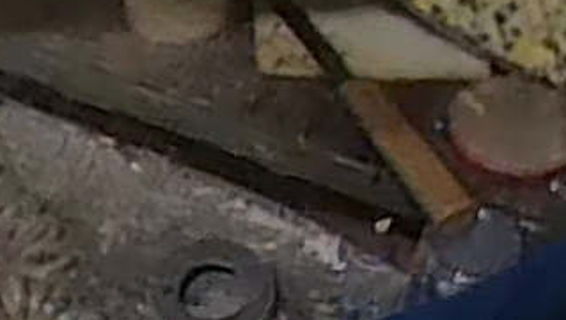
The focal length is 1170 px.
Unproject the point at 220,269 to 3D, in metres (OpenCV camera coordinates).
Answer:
(-0.057, 0.100, 1.071)

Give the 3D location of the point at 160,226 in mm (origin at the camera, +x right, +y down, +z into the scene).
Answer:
(-118, 64, 1126)

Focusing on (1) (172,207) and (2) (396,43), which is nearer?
(2) (396,43)

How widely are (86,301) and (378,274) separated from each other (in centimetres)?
26.9

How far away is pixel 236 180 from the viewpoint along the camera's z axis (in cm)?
114.6

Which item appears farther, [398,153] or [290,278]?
[290,278]

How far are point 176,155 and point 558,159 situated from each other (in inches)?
16.07

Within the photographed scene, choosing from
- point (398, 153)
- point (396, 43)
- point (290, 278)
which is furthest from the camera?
point (290, 278)

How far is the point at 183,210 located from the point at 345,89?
0.258 meters

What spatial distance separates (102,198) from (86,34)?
19.7 centimetres

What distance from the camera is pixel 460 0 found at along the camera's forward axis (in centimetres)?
96.4

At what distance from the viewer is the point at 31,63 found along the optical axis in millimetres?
1070

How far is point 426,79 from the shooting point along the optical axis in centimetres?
98.5

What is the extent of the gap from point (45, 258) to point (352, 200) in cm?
29.2

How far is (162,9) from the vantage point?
3.304 ft

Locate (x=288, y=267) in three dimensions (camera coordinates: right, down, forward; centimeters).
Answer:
(0.5, 9.9, 108.3)

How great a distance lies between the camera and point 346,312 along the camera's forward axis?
1.079 m

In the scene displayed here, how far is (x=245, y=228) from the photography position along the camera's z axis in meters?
1.108

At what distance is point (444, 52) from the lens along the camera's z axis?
97.8cm

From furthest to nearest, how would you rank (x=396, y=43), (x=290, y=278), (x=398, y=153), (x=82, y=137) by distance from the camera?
1. (x=82, y=137)
2. (x=290, y=278)
3. (x=396, y=43)
4. (x=398, y=153)

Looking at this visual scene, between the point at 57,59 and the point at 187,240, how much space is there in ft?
0.681

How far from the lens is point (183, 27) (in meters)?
1.009
